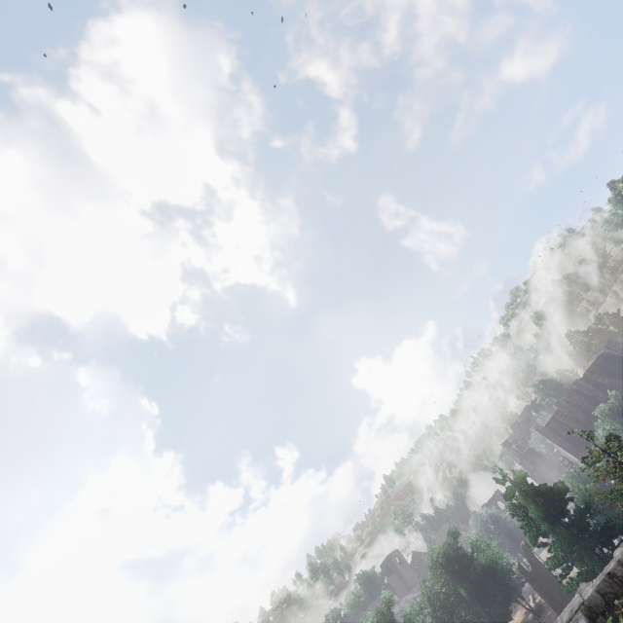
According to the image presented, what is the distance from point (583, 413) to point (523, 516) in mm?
36612

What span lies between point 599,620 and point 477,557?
3322 centimetres

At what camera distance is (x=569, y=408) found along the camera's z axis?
160 ft

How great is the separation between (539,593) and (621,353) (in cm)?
3942

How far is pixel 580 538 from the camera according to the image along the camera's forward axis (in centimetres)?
2030

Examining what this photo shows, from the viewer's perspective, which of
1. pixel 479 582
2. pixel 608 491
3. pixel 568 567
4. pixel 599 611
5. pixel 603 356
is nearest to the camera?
pixel 599 611

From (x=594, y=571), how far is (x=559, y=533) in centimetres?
315

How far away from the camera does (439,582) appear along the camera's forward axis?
34000 millimetres

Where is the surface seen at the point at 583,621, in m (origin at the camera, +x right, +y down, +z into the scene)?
(6.78, 7.72, 7.76)

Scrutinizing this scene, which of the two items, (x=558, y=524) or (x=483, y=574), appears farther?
(x=483, y=574)

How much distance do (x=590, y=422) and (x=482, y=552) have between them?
28297 mm

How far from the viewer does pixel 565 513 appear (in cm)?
2097

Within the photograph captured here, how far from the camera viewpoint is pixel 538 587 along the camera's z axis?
35.6 metres

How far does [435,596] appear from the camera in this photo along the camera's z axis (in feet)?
110

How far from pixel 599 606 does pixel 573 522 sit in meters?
16.4

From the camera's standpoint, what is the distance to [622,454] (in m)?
14.7

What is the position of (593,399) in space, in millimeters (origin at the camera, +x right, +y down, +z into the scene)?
(43368, 13557, 47938)

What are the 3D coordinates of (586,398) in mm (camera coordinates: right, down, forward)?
(42734, 13539, 48406)

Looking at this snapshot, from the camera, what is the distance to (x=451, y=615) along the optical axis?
32219 millimetres

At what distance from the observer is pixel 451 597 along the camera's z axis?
108ft

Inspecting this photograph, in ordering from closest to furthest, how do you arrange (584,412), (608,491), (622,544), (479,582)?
(622,544) < (608,491) < (479,582) < (584,412)

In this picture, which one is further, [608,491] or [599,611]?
[608,491]

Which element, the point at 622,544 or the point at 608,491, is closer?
the point at 622,544
